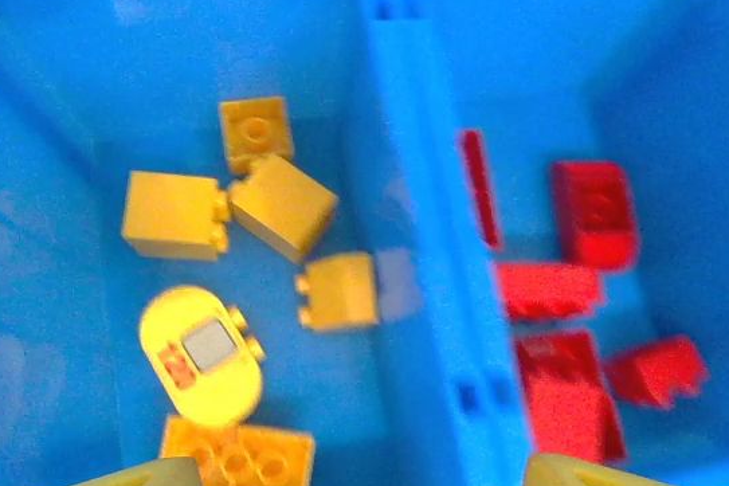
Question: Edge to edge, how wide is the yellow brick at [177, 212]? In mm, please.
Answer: 47 mm

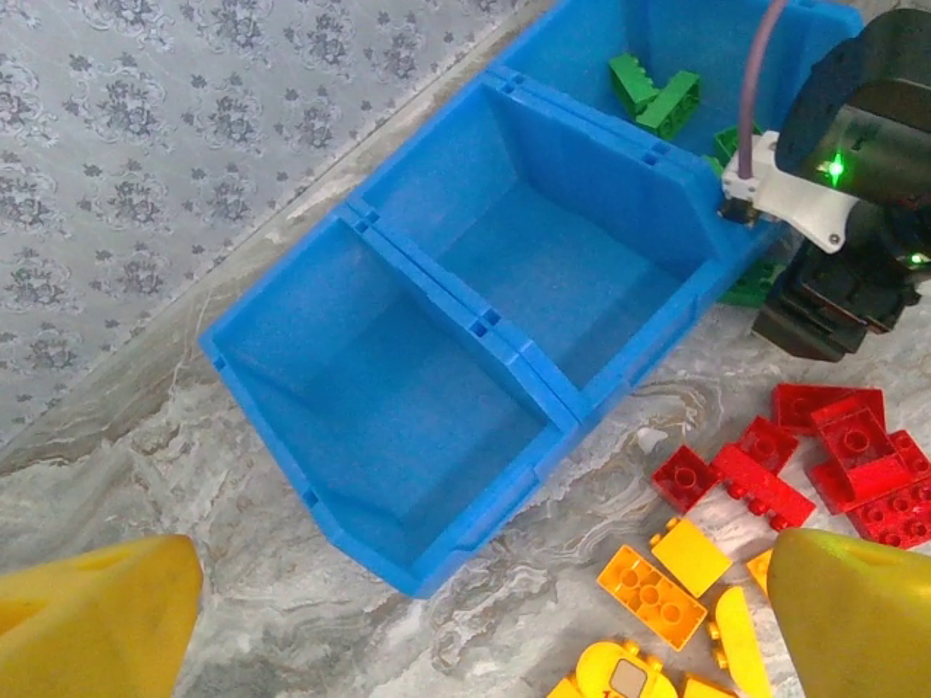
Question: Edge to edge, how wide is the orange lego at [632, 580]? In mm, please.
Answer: 31 mm

